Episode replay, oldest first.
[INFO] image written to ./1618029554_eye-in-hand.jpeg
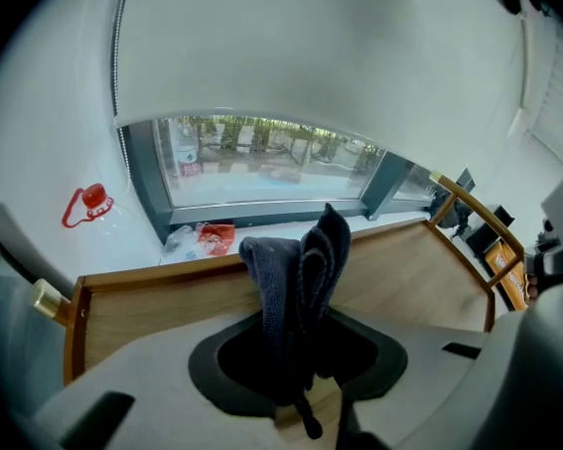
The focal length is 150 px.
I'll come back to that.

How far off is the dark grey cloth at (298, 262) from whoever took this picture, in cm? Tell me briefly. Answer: It's 8.7 cm away.
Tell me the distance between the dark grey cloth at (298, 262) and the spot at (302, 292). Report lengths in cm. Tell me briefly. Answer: Estimated: 1.8 cm.
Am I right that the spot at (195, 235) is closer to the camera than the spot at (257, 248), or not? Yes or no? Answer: No.
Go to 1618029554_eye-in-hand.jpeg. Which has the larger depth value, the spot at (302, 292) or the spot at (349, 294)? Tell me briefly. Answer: The spot at (349, 294) is farther.
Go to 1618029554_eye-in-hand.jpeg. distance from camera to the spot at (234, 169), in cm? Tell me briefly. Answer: Somewhere near 55.1 cm.
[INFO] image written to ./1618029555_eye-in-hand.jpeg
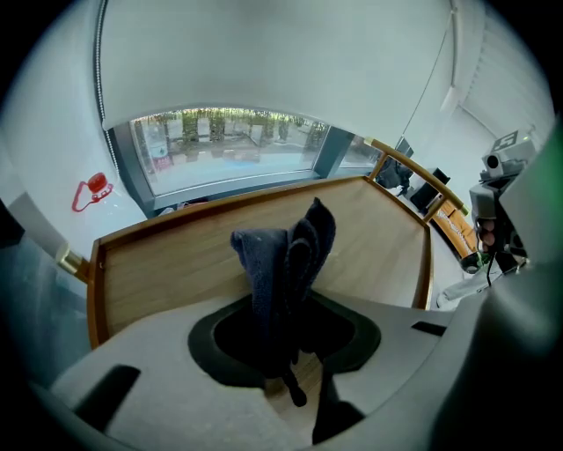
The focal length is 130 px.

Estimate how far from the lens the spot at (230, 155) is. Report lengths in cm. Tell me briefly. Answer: Looks like 56.5 cm.
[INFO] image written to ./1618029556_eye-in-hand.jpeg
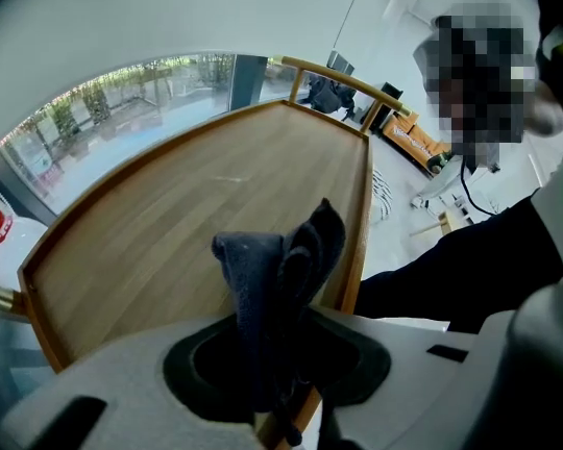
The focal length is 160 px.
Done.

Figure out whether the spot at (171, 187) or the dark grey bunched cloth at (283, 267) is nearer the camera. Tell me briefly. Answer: The dark grey bunched cloth at (283, 267) is closer to the camera.
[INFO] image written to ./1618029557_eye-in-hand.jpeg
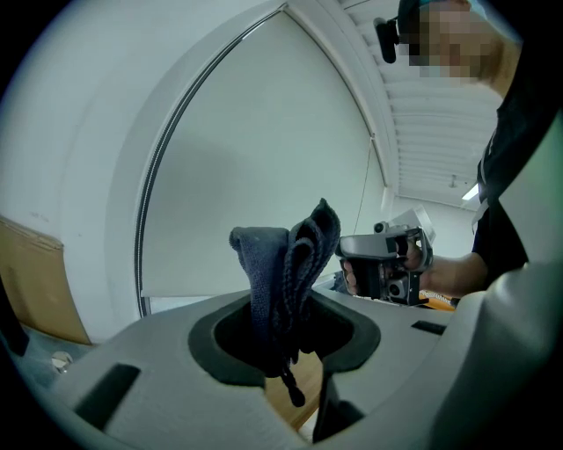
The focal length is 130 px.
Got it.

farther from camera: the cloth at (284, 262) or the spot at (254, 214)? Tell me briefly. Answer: That's the spot at (254, 214).
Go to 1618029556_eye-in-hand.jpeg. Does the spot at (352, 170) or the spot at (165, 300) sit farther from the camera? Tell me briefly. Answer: The spot at (352, 170) is further away.
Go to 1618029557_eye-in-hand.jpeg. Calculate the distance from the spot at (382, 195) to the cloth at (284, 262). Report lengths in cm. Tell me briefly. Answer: approx 341.9 cm
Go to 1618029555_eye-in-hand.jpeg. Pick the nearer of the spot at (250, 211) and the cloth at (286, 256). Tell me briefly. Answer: Looks like the cloth at (286, 256).
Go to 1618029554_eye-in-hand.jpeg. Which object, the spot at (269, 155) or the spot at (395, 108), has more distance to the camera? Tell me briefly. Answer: The spot at (269, 155) lies farther out.
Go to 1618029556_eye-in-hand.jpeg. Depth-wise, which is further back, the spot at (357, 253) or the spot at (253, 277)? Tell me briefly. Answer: The spot at (357, 253) is deeper.
